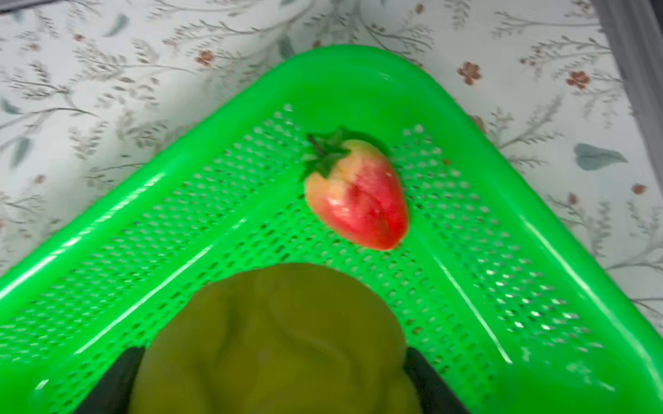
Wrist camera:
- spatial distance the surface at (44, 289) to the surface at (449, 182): 0.236 m
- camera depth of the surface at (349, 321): 0.088 m
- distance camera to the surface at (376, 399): 0.081 m
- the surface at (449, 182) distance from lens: 0.234 m
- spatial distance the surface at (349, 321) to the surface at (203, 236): 0.219 m
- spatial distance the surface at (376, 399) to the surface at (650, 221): 0.294 m
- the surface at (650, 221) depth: 0.298 m
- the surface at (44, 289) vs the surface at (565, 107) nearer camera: the surface at (44, 289)
